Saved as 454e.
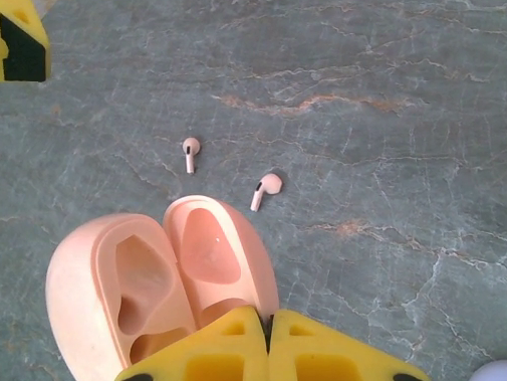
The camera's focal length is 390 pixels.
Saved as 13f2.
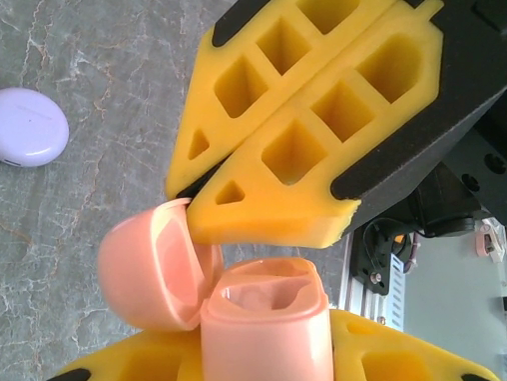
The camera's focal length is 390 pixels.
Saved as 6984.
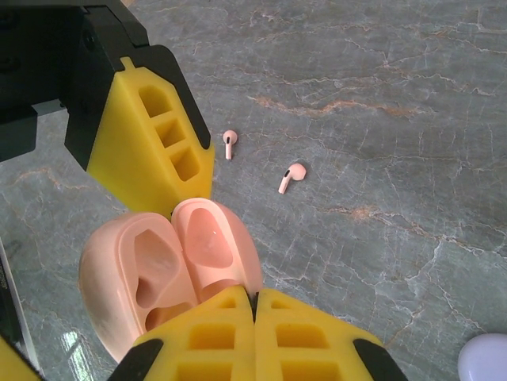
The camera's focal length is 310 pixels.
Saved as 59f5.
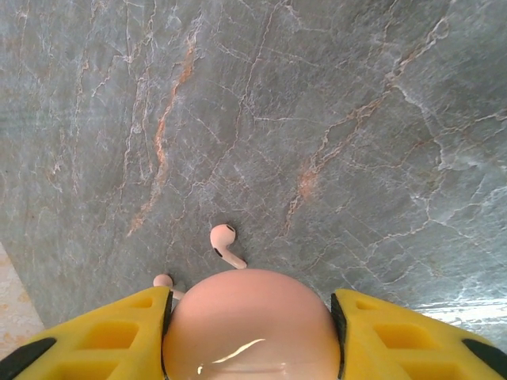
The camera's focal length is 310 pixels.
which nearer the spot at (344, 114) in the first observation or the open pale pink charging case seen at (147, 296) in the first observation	open pale pink charging case seen at (147, 296) in the first observation
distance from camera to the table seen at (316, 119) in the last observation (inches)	5.9
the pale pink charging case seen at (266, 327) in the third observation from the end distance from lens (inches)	2.1
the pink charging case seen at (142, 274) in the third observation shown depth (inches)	3.3
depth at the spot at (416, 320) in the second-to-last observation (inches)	8.7
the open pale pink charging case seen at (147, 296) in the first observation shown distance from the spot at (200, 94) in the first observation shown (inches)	12.5
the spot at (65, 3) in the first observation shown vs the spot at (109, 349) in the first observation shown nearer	spot at (109, 349) in the first observation shown
